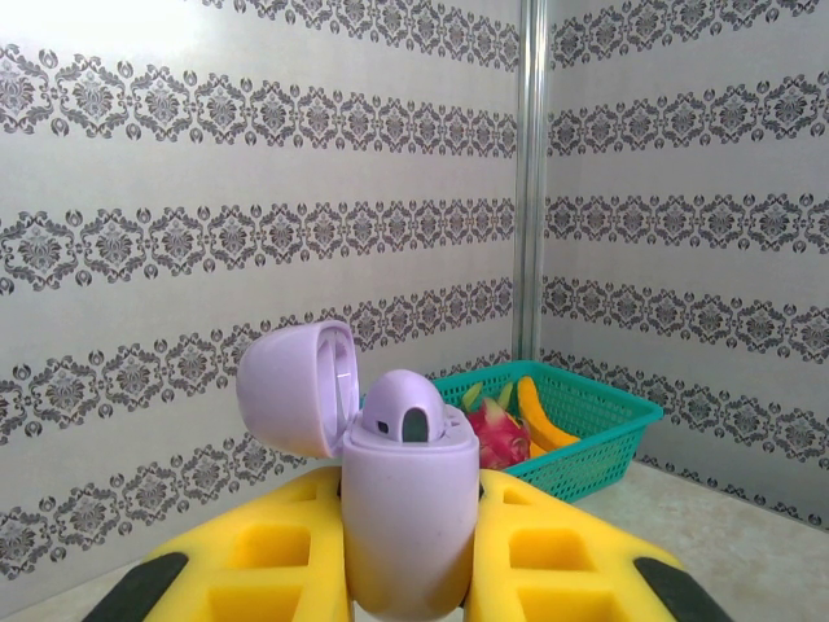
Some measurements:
### If this image were displayed normally, would the part of the basket near (x=562, y=391) show up on the left or right half?
Right

### To move the basket near (x=562, y=391) farther from the frame's centre, would a right or left pan of the camera help?
Left

